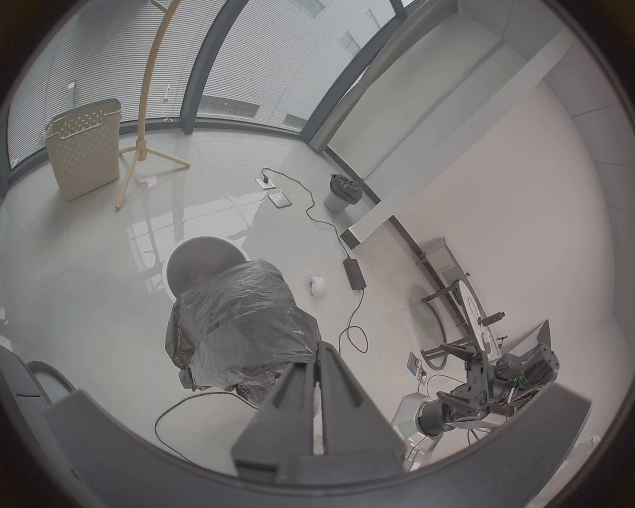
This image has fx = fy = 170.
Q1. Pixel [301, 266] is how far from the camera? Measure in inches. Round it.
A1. approximately 35 in

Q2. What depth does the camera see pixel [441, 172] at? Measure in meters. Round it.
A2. approximately 0.75 m

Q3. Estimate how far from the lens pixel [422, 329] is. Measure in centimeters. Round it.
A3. approximately 124 cm

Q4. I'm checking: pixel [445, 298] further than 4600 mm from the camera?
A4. no

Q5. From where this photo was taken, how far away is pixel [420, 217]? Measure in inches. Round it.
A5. approximately 72 in

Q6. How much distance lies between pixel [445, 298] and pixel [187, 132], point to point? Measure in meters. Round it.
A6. approximately 3.22 m

